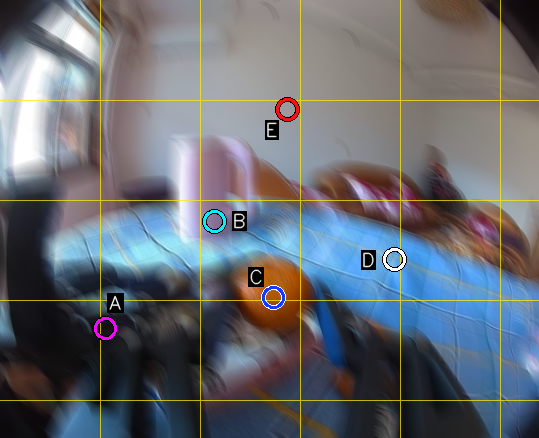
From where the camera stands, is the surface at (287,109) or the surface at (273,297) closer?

The surface at (273,297)

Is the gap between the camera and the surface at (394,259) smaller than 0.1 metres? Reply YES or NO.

NO

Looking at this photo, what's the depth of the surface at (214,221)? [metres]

0.424 metres

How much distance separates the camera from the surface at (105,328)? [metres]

0.081 metres

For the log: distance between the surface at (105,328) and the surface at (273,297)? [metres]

0.101 metres

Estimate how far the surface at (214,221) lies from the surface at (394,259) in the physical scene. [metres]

0.366 metres

